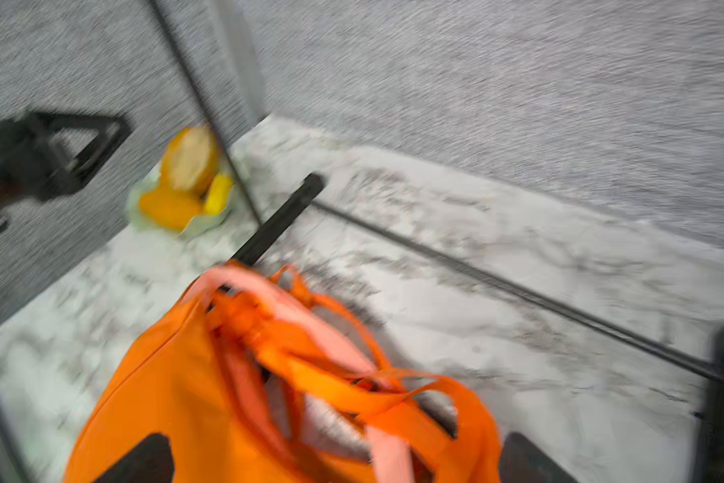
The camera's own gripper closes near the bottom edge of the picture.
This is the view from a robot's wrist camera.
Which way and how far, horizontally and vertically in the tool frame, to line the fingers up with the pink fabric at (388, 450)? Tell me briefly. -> Move 4.7cm to the right and 20.6cm down.
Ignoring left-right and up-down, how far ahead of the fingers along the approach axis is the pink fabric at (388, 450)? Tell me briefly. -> 15.4cm or so.
